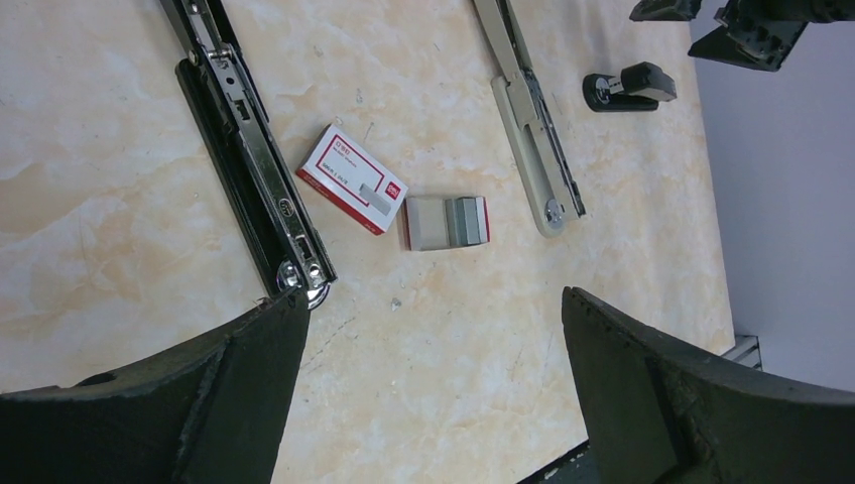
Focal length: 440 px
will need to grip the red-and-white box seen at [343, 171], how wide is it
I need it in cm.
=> The real width of the red-and-white box seen at [343, 171] is roughly 4.1 cm.
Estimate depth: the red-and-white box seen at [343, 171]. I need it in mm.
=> The estimated depth of the red-and-white box seen at [343, 171] from the camera is 274 mm.
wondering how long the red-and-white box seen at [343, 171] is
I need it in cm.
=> At full length, the red-and-white box seen at [343, 171] measures close to 6.8 cm.
